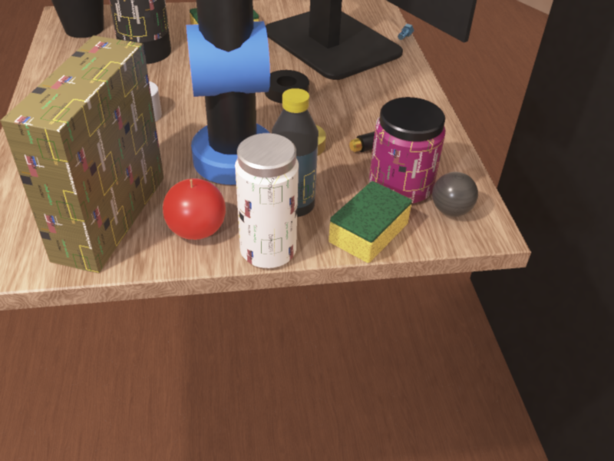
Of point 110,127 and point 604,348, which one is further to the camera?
point 604,348

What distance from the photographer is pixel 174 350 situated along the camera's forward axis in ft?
5.739

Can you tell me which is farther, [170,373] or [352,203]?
[170,373]

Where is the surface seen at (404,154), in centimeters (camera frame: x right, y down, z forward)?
(11.7, -9.2, 78.2)

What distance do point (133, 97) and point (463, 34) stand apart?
1.507 ft

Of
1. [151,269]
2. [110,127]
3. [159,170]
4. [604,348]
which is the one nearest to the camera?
[110,127]

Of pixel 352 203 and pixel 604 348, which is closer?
pixel 352 203

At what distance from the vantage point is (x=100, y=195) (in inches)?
27.81

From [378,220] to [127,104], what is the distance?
1.031ft

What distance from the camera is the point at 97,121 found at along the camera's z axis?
66.9 centimetres

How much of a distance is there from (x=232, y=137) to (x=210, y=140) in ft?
0.123

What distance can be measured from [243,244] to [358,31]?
59.9 cm

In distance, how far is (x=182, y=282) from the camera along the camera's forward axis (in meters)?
0.740

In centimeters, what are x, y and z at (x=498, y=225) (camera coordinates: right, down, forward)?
(24.2, -0.6, 81.9)

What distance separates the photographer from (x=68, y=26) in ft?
3.696

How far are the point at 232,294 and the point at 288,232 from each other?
3.973 ft

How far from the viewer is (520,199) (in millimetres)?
1597

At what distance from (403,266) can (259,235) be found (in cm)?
18.3

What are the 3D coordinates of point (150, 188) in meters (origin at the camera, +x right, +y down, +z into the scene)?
(-0.201, -0.053, 0.828)

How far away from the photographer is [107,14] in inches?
47.67

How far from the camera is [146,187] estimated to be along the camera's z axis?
0.818 metres

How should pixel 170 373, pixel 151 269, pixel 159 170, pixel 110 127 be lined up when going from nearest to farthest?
pixel 110 127 < pixel 151 269 < pixel 159 170 < pixel 170 373

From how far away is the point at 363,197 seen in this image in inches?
31.05
